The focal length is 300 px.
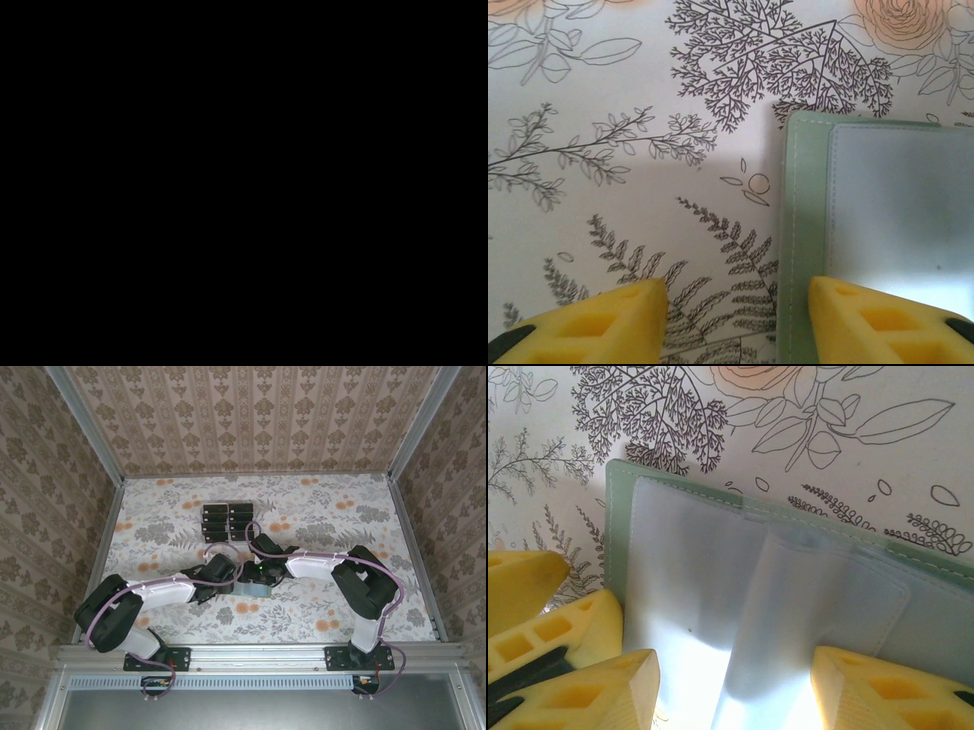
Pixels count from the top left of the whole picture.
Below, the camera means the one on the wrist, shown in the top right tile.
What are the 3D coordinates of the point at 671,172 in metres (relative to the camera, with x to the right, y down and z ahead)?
(-0.021, -0.004, 0.100)

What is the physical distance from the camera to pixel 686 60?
0.10 meters

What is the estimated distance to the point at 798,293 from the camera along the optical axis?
9.5cm

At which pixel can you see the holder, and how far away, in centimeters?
[803,227], 9.8 centimeters

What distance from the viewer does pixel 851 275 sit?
9.8cm

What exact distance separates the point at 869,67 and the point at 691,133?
0.233ft

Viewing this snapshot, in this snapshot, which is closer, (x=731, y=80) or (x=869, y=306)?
(x=869, y=306)

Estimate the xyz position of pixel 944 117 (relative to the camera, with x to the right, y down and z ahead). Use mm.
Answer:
(81, -25, 113)

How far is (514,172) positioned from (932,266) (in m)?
0.14

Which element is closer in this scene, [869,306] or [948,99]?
[869,306]

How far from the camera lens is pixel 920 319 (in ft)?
0.20

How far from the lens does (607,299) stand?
7.2cm

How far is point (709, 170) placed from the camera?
0.334ft

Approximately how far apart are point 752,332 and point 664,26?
4.35 inches

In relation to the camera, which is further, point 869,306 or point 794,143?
point 794,143

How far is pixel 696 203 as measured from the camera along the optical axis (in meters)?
0.10

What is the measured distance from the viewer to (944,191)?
0.10 meters

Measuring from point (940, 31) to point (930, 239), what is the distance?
80 millimetres
